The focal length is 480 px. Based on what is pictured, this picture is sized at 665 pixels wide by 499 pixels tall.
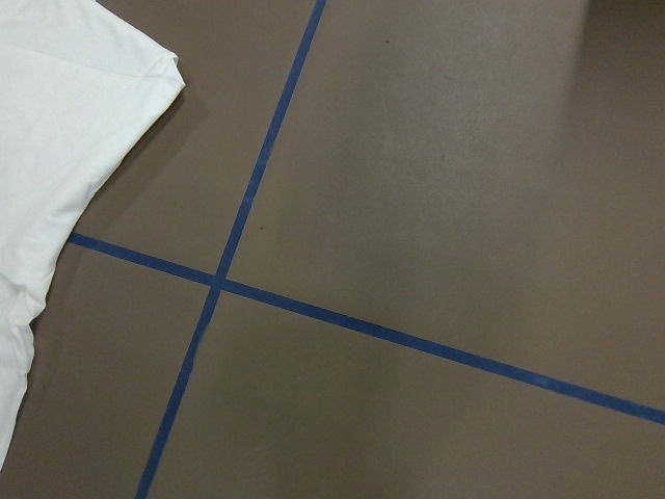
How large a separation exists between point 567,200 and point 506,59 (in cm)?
14.3

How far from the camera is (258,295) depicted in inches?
16.21

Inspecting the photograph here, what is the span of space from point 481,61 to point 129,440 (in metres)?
0.452

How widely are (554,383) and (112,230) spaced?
1.305ft

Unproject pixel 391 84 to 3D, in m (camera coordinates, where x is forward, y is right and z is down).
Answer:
(0.447, 0.053, -0.152)

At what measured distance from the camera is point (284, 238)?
421mm

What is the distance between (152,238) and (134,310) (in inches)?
2.54

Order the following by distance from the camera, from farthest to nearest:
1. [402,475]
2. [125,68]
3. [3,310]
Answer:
[125,68], [3,310], [402,475]

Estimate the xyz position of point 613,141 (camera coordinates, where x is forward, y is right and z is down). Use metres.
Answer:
(0.422, 0.247, -0.093)

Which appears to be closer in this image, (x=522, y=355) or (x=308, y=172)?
(x=522, y=355)

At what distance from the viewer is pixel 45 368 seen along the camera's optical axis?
409mm

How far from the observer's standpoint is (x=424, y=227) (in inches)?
16.38

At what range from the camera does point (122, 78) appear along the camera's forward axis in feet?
1.520

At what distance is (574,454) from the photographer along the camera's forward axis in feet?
1.220

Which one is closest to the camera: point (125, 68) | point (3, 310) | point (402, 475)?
point (402, 475)

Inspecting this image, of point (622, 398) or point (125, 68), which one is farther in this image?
point (125, 68)

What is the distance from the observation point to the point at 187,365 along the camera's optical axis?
15.85 inches

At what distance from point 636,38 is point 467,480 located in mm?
419

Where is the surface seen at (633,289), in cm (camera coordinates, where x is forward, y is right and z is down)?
(39.5, 24.7, 3.4)

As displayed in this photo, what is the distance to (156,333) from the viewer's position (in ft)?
1.344

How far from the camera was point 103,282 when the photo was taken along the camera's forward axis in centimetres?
42.2

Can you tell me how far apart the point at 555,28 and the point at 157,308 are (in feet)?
1.455

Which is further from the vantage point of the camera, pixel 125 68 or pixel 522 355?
pixel 125 68
